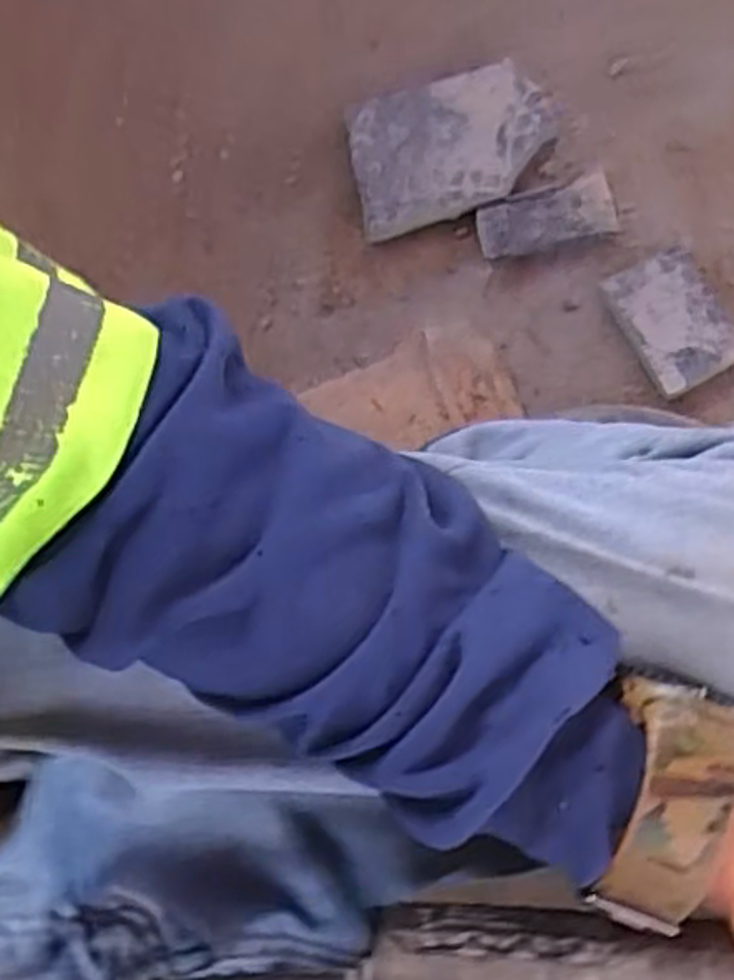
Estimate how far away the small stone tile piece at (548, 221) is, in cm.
85.1
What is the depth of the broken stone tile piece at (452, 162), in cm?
85.2
